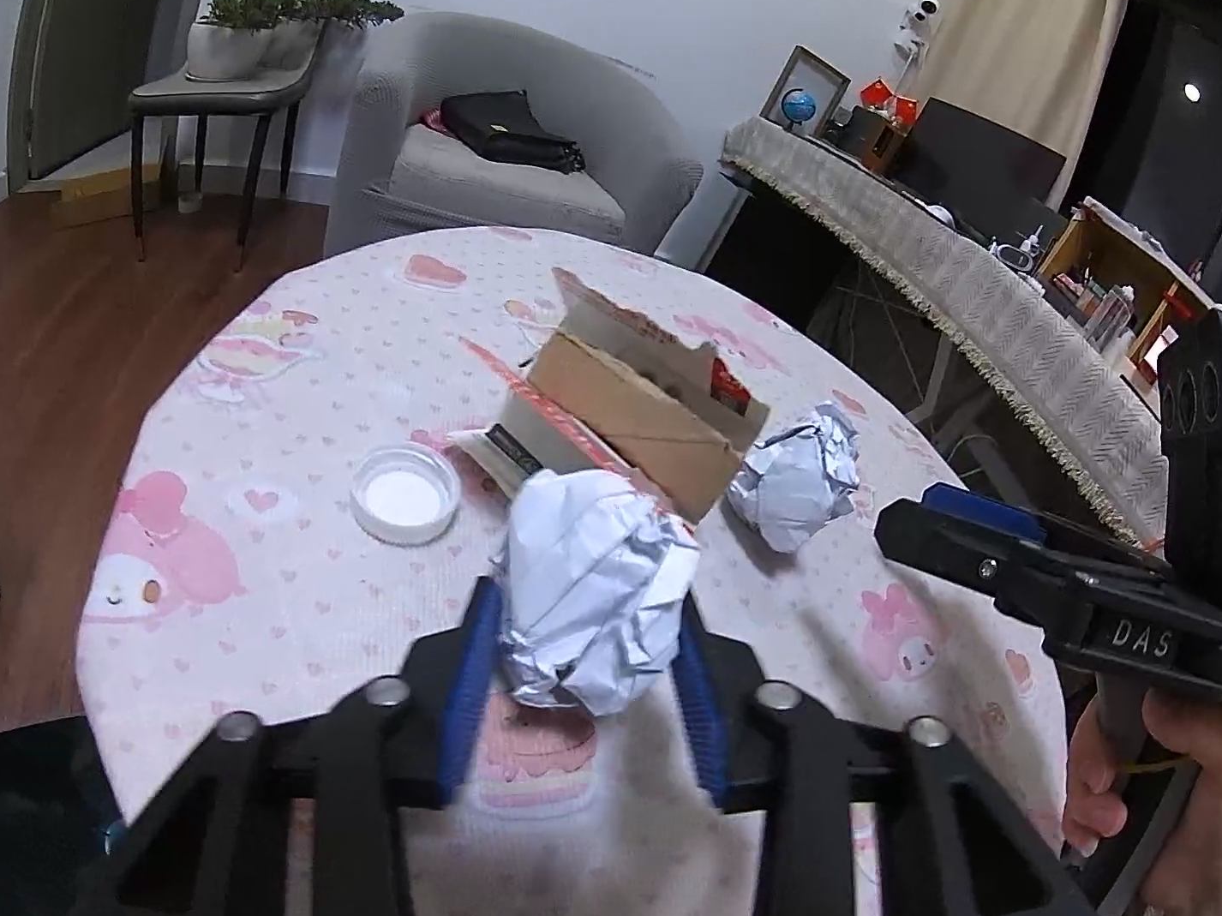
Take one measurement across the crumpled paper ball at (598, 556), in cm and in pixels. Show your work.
Physical size ≈ 5.2 cm
Edges: (562, 708), (618, 474)
Size in pixels = sqrt((618 - 562)^2 + (708 - 474)^2) = 241 px
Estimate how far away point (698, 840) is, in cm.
10.6
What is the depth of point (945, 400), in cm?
102.4
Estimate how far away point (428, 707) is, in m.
0.075
